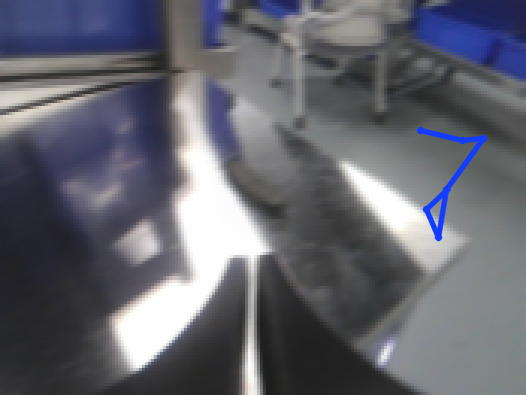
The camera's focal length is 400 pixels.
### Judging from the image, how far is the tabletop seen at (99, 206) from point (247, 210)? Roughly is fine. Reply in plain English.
approx 0.17 m

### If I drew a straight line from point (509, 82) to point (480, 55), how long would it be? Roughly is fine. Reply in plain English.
The distance is about 0.21 m.

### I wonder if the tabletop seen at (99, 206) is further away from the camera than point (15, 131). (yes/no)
no

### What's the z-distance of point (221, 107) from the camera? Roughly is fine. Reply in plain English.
The depth is 0.70 m.

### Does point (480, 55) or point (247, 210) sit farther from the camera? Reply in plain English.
Point (480, 55), by depth.

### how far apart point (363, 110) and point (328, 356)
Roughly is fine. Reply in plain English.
roughly 2.51 m

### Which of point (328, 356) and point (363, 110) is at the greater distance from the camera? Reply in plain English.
Point (363, 110) sits farther back.

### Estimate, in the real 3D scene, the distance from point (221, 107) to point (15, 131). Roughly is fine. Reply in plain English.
I'd say 0.31 m.

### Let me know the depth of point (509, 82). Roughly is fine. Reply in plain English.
Roughly 2.00 m from the viewpoint.

